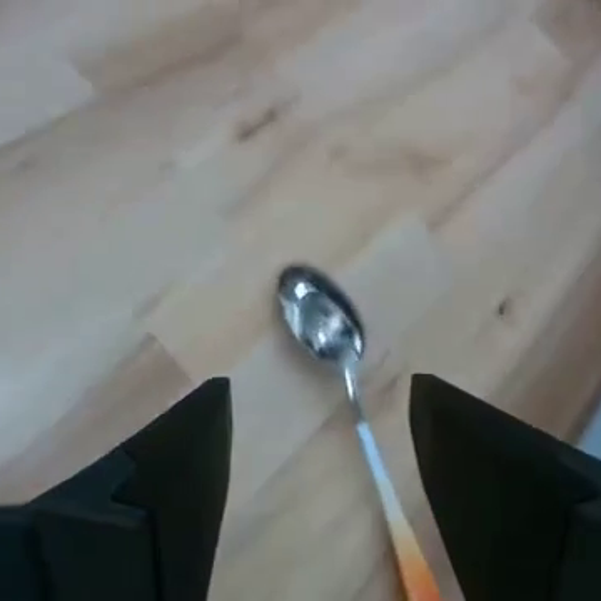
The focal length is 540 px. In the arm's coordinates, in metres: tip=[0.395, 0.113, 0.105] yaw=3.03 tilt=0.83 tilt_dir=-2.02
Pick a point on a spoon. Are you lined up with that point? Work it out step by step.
Spoon: at (319, 311)
Where the gripper would land if lowered straight down: (199, 468)
Offset right in the image ~ 0.048 m
Offset up in the image ~ 0.068 m
Image right, in the arm's axes = (cos(yaw), sin(yaw)) = (cos(3.03), sin(3.03)) = (-0.994, 0.111)
Image up, in the arm's axes = (-sin(yaw), cos(yaw)) = (-0.111, -0.994)
Move = offset right * image right + offset up * image up = 0.048 * (-0.994, 0.111) + 0.068 * (-0.111, -0.994) = (-0.055, -0.062) m
Goal = tip + move = (0.395, 0.113) + (-0.055, -0.062) = (0.340, 0.051) m
Distance to move = sqrt((-0.055)**2 + (-0.062)**2) = 0.083 m
Lined up (within 0.02 m)? 0.083 >= 0.02, so no
